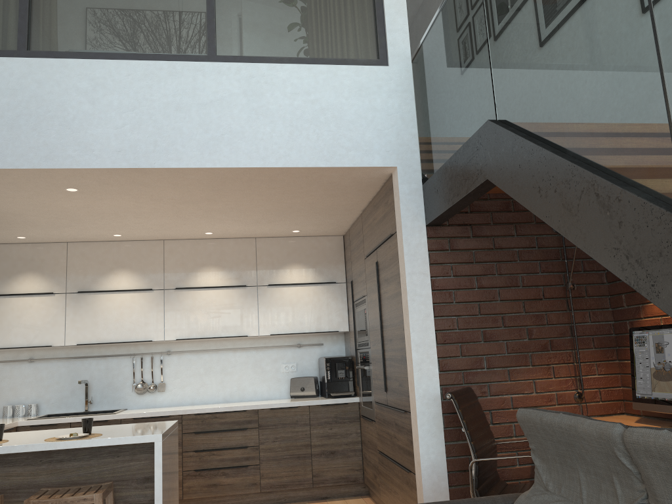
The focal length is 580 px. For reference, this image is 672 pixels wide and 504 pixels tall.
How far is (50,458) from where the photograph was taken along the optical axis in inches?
131

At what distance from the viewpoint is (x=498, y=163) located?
264 centimetres

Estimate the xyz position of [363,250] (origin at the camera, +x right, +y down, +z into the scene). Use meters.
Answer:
(0.23, -0.01, 4.85)

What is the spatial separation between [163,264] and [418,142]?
9.31 ft

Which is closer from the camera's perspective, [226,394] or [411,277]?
[411,277]

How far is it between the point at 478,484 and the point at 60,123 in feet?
10.2

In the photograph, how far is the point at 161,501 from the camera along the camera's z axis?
3178 millimetres

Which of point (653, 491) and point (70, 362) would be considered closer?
point (653, 491)

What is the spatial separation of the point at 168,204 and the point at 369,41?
186 centimetres

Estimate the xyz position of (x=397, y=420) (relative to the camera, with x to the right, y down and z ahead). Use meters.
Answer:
(0.41, 1.14, 3.93)

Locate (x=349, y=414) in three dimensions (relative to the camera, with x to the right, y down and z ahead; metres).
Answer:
(0.12, 1.45, 5.20)

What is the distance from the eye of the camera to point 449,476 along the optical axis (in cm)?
344

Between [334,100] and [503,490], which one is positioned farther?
[334,100]

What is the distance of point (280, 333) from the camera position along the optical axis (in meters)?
5.50

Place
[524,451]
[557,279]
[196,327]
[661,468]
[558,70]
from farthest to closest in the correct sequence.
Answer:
[196,327] > [557,279] > [524,451] > [558,70] > [661,468]

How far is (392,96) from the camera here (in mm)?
3840

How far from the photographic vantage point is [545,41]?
230cm

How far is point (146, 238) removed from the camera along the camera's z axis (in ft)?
17.7

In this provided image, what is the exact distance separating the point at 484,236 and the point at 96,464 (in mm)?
2725

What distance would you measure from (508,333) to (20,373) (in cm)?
441

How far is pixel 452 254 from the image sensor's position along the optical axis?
3.70 meters

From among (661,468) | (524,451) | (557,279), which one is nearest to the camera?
(661,468)

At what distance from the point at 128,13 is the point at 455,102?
2158 millimetres
